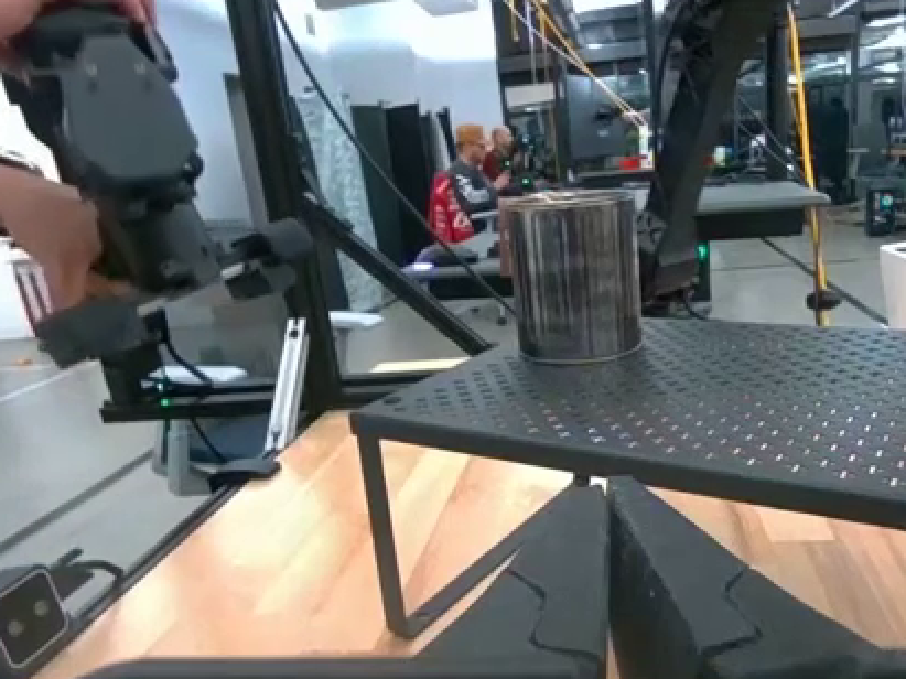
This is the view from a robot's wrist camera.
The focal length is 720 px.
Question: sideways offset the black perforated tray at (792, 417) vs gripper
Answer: 9.6 centimetres to the right, approximately.

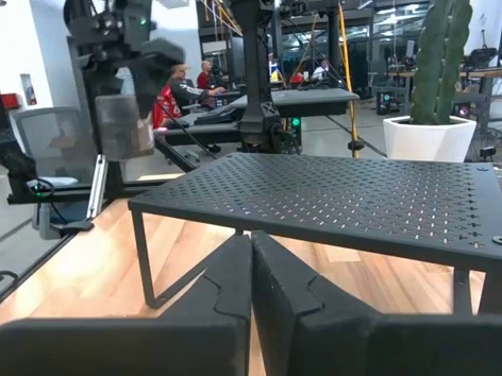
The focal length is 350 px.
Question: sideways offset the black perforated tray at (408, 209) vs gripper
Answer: 13.9 centimetres to the right, approximately.

